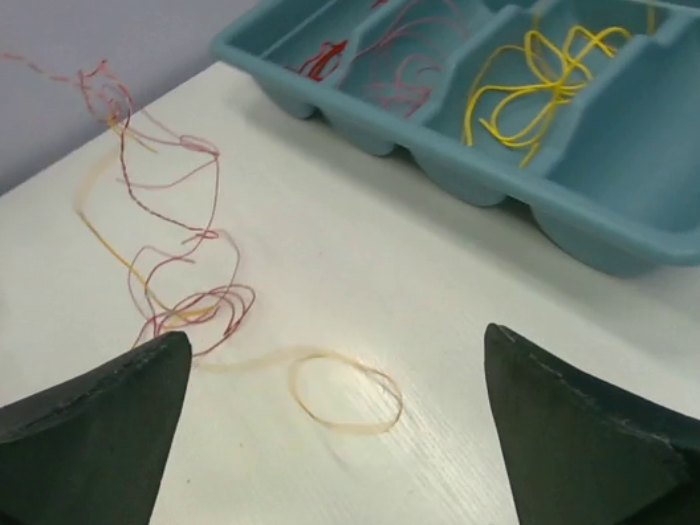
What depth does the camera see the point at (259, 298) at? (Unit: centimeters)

45.4 centimeters

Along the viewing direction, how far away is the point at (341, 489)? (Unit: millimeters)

341 millimeters

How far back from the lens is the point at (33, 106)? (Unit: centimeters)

64.7 centimeters

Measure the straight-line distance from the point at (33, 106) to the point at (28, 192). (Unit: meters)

0.106 meters

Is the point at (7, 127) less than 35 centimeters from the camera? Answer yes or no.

no

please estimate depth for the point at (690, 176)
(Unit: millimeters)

394 millimeters

